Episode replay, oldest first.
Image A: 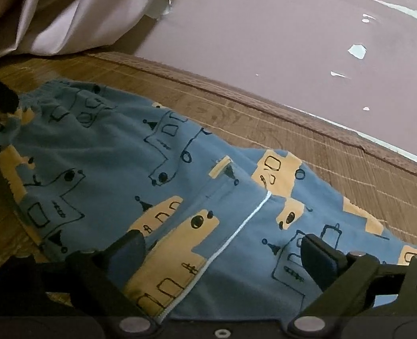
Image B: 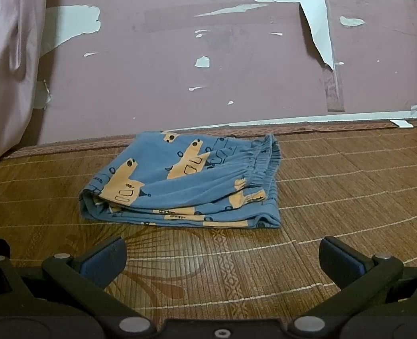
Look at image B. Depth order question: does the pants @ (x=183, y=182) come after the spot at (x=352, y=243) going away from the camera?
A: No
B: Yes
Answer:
B
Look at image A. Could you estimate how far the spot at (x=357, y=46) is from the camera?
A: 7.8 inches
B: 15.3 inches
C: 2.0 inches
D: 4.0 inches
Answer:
B
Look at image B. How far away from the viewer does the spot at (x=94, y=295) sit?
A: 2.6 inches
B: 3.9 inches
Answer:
A
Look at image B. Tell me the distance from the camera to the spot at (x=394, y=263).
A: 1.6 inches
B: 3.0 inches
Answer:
B
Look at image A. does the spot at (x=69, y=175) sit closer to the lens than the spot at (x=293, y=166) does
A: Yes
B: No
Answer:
A
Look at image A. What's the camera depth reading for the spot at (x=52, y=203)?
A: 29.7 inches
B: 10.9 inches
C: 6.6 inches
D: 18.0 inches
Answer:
C
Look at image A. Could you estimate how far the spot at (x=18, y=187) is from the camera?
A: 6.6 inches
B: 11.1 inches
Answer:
A
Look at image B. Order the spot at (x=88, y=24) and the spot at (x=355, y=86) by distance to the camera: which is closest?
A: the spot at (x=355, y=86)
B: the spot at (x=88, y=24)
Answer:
B
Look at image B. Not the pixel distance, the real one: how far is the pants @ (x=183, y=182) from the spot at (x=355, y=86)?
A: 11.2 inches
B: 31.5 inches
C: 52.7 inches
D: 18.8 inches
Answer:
D
